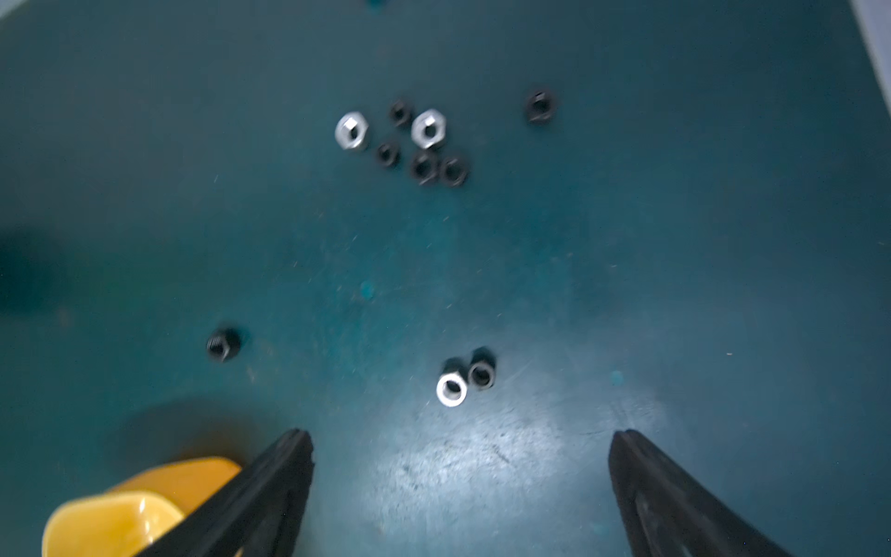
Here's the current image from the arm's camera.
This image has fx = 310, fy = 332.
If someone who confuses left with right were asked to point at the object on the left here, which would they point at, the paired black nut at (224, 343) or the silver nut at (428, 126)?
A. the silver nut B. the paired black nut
A.
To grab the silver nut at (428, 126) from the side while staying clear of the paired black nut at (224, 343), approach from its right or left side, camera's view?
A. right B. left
A.
